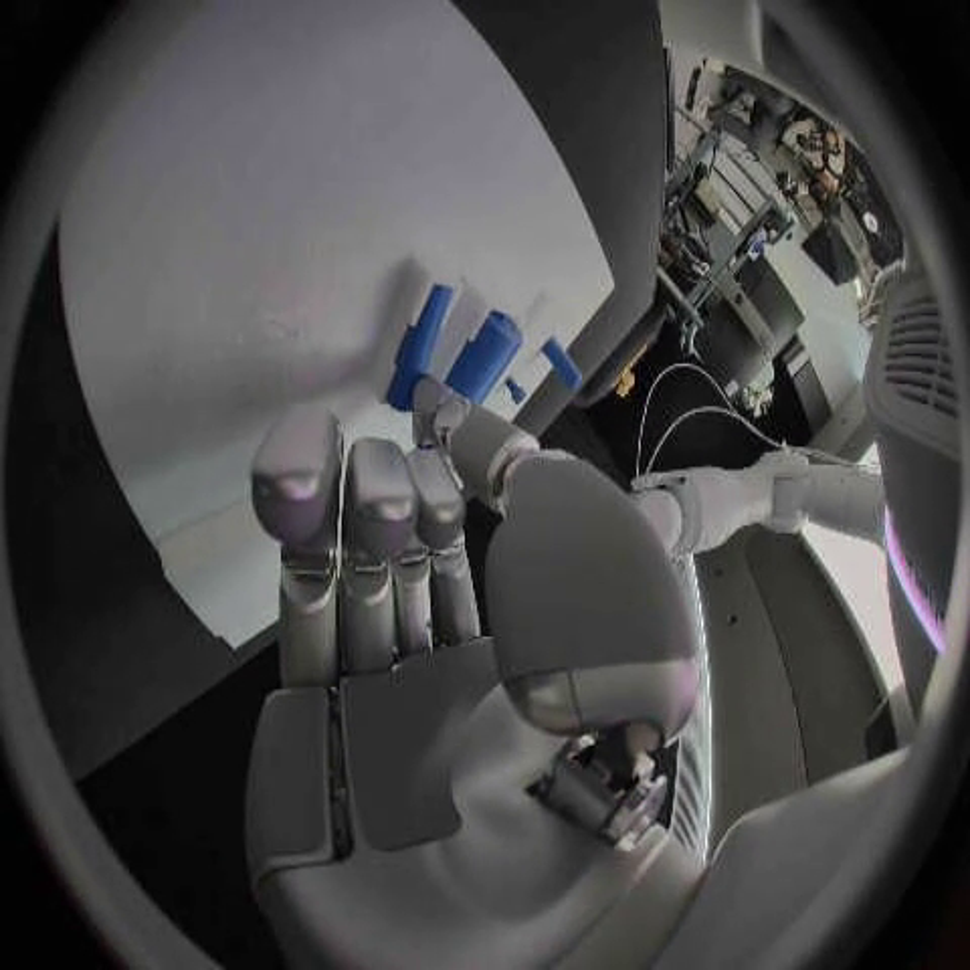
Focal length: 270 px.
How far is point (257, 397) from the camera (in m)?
0.081
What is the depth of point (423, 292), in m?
0.106
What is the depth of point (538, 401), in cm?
43.7
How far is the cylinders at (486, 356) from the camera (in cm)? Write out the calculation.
Real span: about 2.4 cm
Edge pixels: (467, 343), (506, 371)
Span in pixels = sqrt((506 - 467)^2 + (371 - 343)^2) = 48 px
Distance = focal length * real span / span in pixels = 270 * 2.4 / 48 = 13.5 cm
